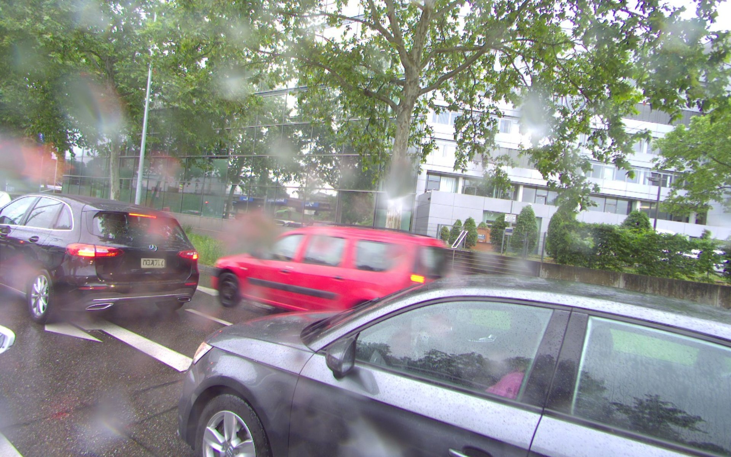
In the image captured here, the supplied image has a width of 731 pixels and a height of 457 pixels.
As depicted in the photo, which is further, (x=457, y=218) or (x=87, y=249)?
(x=457, y=218)

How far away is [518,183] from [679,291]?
32482mm

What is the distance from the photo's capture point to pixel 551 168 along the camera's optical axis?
27.4ft

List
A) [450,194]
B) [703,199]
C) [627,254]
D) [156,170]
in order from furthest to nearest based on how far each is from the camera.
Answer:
[156,170], [450,194], [703,199], [627,254]

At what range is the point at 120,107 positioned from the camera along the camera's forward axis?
638 inches

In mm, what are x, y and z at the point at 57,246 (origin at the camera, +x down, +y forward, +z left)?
(93, 4404, 3633)

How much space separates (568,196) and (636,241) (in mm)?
8959

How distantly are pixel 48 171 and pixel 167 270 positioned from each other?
74.6 metres

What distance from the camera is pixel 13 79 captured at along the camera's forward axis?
13.7m

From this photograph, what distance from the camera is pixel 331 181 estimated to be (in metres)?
34.7

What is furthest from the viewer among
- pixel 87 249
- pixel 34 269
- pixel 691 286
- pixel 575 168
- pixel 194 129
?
pixel 194 129

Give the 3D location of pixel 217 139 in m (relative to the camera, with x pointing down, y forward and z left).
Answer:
(-5.31, 20.87, 8.32)

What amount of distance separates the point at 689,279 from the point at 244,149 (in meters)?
33.2

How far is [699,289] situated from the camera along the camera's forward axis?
44.0ft

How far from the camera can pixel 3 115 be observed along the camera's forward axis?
21950mm

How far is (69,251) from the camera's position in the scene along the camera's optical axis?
13.7 feet

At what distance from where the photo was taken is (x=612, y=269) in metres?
15.1

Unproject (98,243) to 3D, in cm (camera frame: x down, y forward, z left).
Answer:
(5, 445, 318)

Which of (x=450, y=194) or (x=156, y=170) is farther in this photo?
(x=156, y=170)

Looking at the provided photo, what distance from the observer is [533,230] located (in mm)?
19855

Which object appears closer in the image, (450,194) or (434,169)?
(450,194)

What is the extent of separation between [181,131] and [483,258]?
1607 centimetres

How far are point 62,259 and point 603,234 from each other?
55.5 ft
